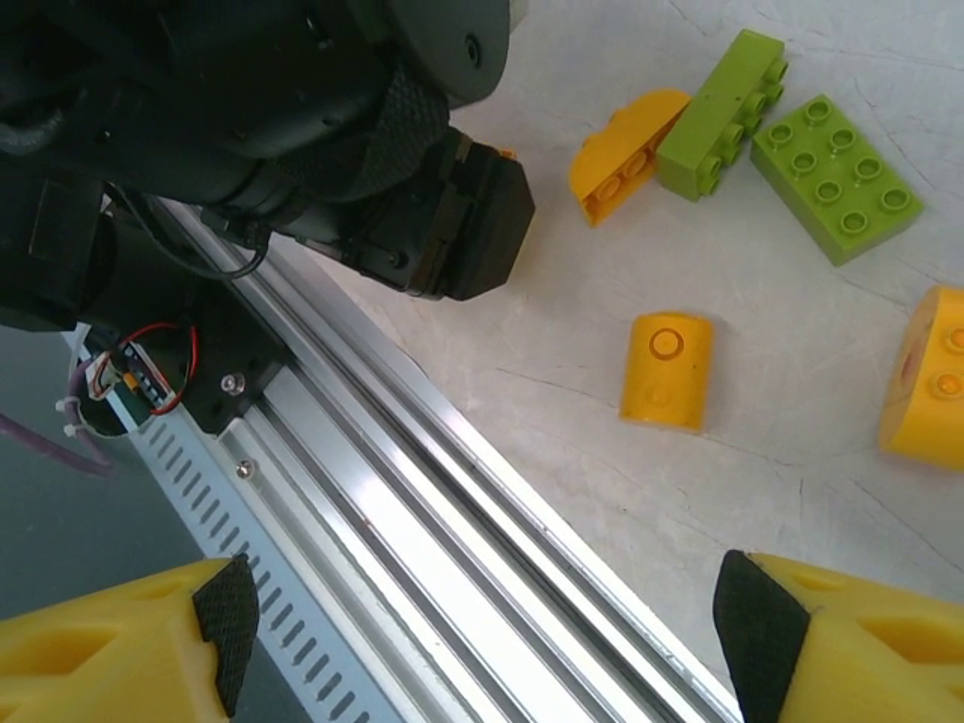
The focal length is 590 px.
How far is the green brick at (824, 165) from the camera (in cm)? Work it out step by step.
True span ~ 6.4 cm
Opposite edges: (786, 118), (884, 240)
Apparent span = sqrt((884 - 786)**2 + (240 - 118)**2) = 156 px
Distance = focal length * true span / apparent span = 590 * 6.4 / 156 = 24.2 cm
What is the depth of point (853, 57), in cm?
25.9
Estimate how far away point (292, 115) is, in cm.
12.2
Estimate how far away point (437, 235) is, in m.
0.213
